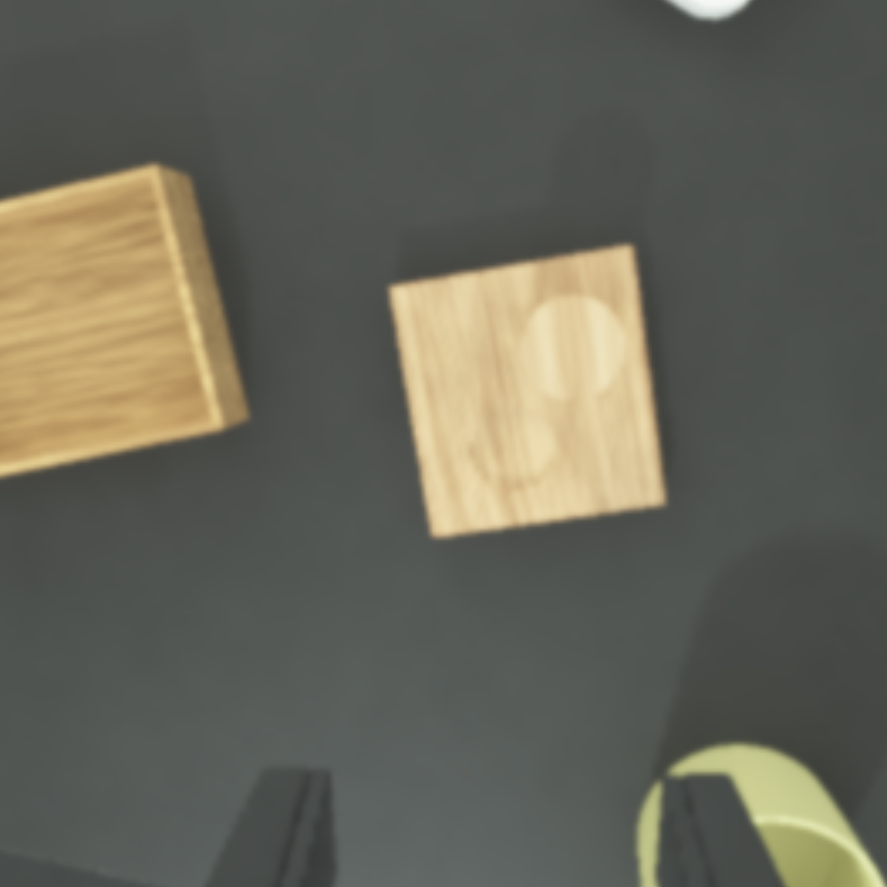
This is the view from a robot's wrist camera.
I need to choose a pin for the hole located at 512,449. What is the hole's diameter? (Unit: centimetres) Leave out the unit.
3.8
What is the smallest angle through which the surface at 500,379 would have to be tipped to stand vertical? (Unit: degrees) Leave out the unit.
90
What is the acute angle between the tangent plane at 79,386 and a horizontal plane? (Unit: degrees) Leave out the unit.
0
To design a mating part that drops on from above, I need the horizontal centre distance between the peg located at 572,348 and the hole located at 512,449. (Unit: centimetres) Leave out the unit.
5.3
